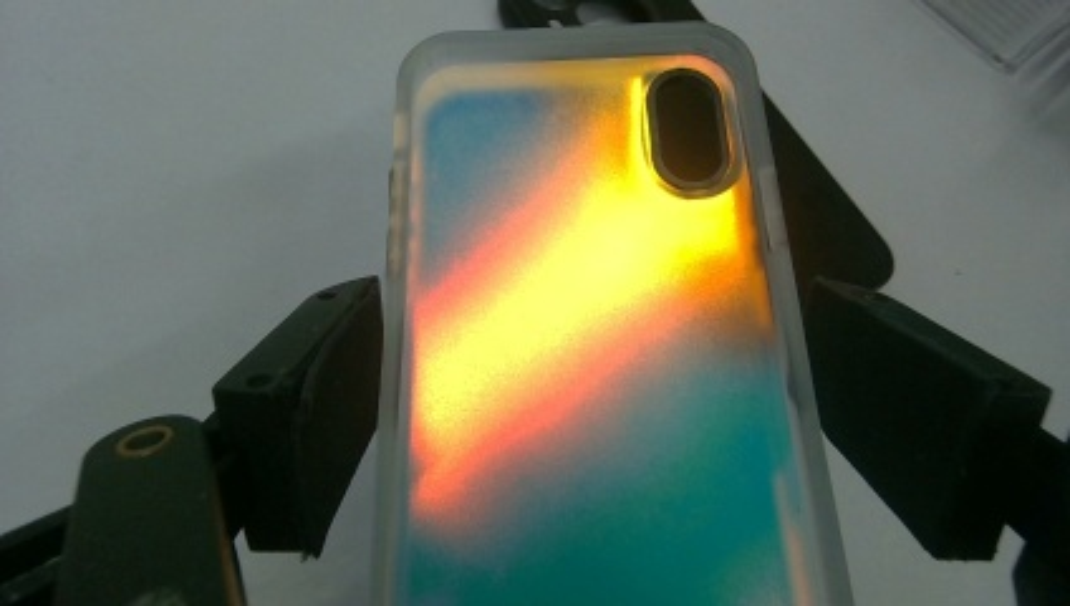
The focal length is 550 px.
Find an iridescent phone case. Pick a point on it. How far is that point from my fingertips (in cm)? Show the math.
Where the fingertips would meet: at (581, 339), depth ≈ 11.4 cm
Iridescent phone case: at (604, 475), depth ≈ 8.2 cm
Ahead = object depth - fingertip depth = 8.2 - 11.4 = -3.2 cm
Right of the fingertips ≈ 0.1 cm
Down from the fingertips ≈ 1.8 cm
Total distance = √(ahead² + right² + down²) = √((-3.2)² + 0.1² + 1.8²) = 3.7 cm
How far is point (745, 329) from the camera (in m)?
0.086
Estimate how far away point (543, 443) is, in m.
0.084
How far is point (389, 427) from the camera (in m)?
0.086
